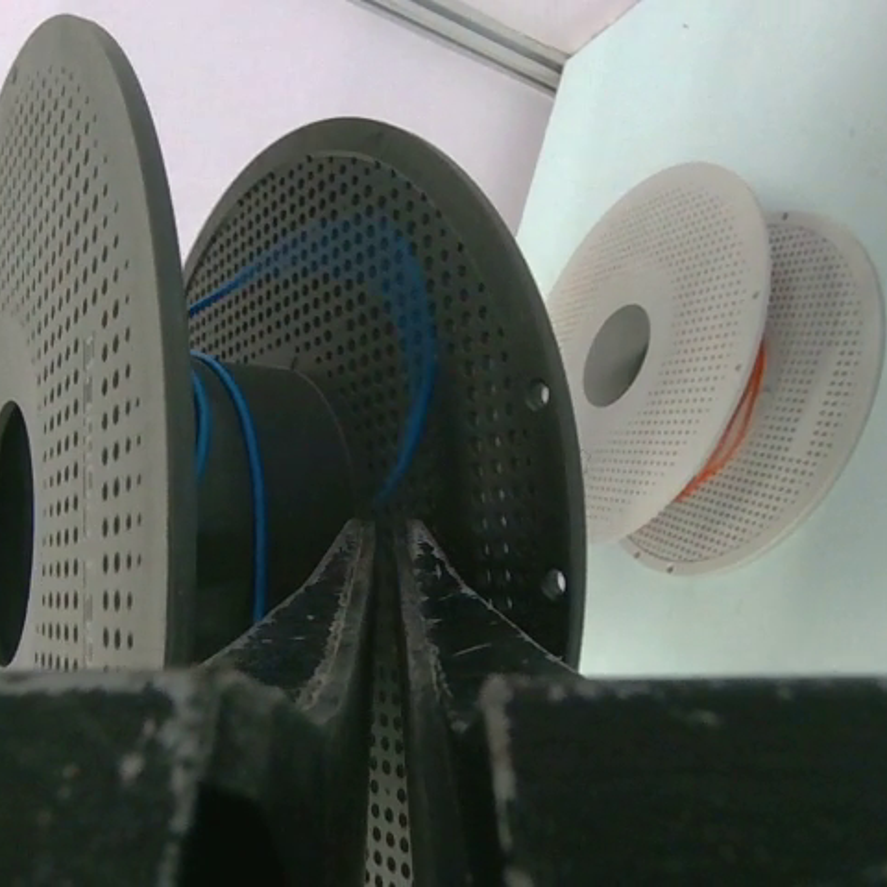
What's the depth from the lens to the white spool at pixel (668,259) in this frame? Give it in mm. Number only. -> 379
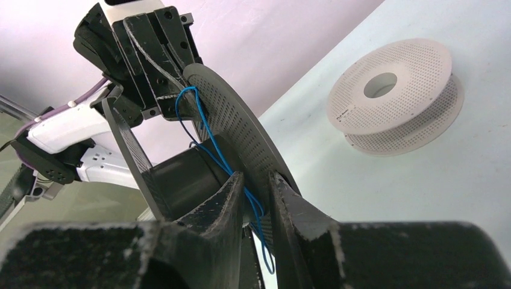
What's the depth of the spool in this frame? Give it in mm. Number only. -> 386
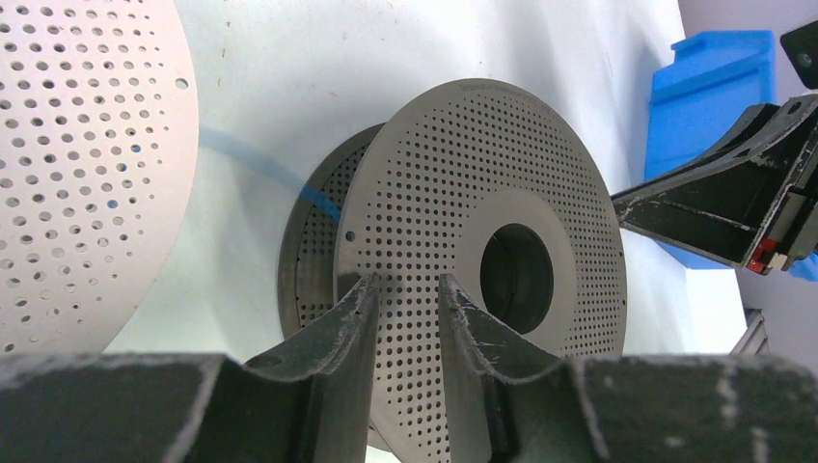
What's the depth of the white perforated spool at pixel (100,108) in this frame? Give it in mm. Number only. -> 109
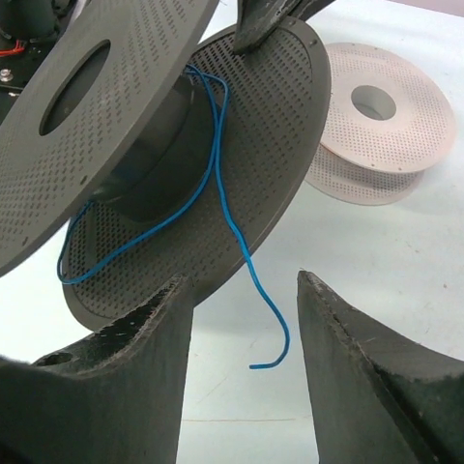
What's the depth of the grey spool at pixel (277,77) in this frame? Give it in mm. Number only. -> 196
